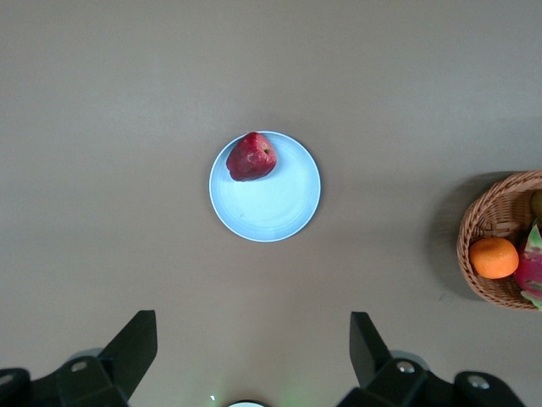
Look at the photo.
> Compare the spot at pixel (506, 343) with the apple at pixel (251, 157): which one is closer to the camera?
The apple at pixel (251, 157)
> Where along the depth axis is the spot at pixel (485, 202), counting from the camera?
531 millimeters
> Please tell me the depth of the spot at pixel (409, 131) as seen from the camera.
578 millimeters
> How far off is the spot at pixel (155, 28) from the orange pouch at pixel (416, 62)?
Not in view
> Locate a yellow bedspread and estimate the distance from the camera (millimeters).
Not in the image
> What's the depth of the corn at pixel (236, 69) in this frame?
Not in the image
